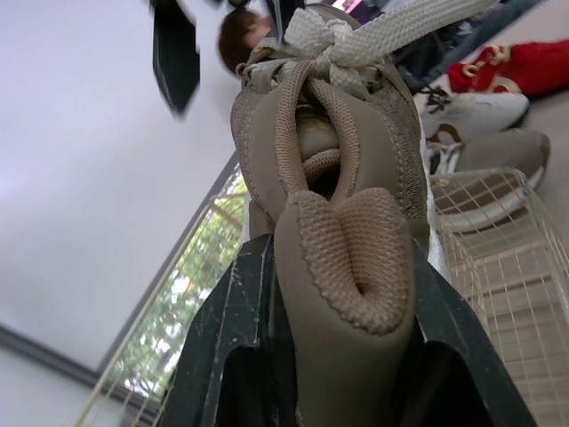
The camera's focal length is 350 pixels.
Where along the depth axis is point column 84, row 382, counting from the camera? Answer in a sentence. Its depth is about 60.3 centimetres.
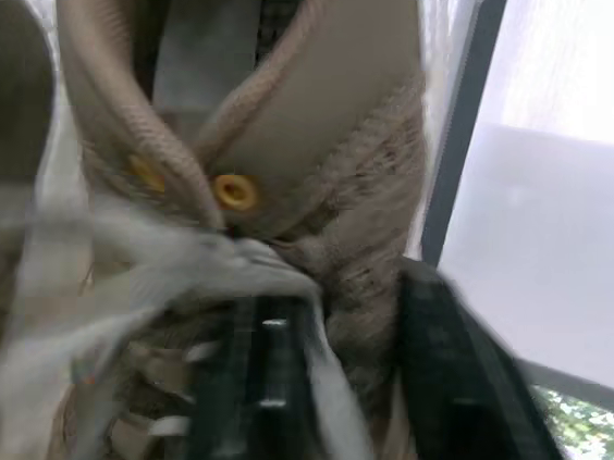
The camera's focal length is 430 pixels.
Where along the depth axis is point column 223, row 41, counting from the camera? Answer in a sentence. Its depth is about 9.0 centimetres.
